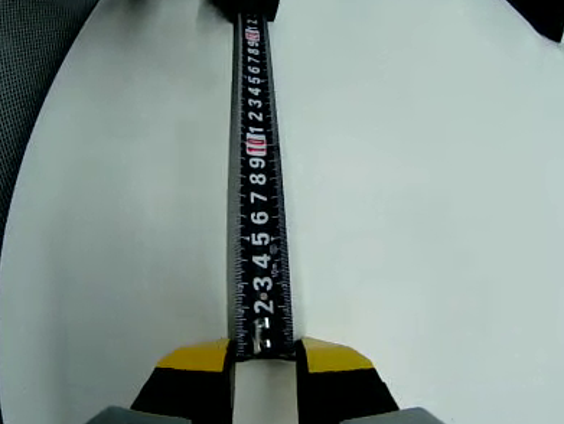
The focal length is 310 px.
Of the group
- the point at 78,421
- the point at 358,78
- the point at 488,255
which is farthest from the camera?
the point at 358,78

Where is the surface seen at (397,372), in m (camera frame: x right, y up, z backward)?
(0.056, -0.077, -0.125)

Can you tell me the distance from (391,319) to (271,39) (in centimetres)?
20.0

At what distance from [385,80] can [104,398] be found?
0.26 meters

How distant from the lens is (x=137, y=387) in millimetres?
115

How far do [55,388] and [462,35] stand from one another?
42.2 cm

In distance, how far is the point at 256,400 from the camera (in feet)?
0.39

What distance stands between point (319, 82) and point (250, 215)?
0.347ft

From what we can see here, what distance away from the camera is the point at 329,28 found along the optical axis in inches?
8.33

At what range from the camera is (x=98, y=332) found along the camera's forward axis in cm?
12.2

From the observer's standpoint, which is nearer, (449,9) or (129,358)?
(129,358)

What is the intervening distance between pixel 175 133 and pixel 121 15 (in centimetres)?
17.5

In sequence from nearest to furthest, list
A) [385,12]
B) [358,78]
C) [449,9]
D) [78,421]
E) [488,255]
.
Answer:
1. [78,421]
2. [488,255]
3. [358,78]
4. [385,12]
5. [449,9]

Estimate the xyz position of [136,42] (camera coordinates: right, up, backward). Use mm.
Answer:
(-116, 137, -200)

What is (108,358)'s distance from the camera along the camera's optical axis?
0.12 metres

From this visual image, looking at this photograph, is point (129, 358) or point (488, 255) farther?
point (488, 255)

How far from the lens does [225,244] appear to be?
0.14 meters

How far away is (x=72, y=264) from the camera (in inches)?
5.25

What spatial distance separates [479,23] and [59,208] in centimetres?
43.4

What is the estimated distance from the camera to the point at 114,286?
5.18 inches

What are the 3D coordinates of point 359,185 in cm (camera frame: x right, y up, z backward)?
(4.2, 1.4, -15.9)

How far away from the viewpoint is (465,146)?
17.6cm

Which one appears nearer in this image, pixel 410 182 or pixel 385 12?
pixel 410 182
